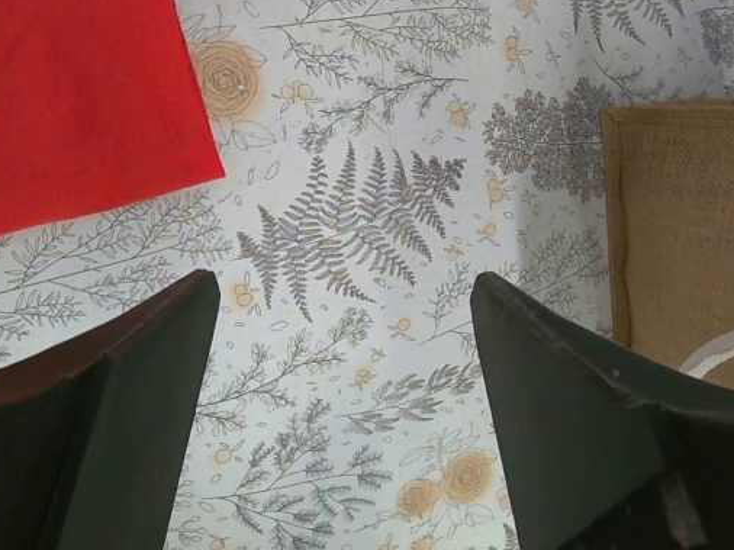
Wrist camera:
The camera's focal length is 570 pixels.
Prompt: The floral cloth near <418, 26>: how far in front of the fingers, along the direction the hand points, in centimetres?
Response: Approximately 23.3 cm.

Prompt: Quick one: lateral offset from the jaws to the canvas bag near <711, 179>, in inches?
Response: Right: 8.9 in.

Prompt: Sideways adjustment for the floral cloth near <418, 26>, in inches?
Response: Right: 1.7 in.

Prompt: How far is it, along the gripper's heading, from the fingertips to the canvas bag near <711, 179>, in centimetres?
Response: Approximately 15.6 cm.

